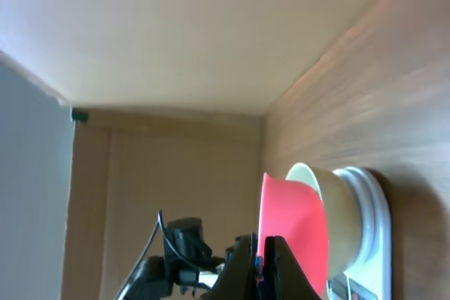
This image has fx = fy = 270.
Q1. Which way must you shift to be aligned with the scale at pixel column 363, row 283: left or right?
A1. right

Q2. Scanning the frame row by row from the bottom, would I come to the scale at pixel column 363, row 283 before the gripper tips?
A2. yes

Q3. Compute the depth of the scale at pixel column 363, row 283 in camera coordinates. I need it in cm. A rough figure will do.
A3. 35cm

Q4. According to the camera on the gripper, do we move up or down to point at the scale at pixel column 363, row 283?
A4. down

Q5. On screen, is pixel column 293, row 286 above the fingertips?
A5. no

